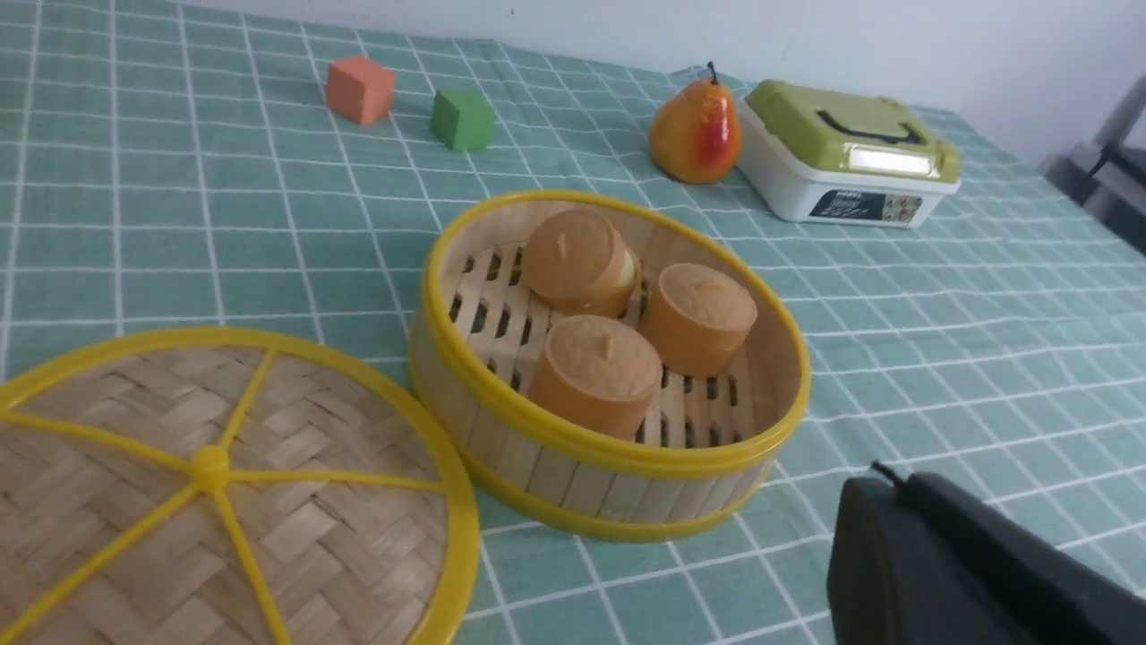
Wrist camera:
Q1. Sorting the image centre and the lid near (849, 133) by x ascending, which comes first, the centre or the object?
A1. the centre

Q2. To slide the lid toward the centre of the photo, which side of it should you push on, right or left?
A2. right

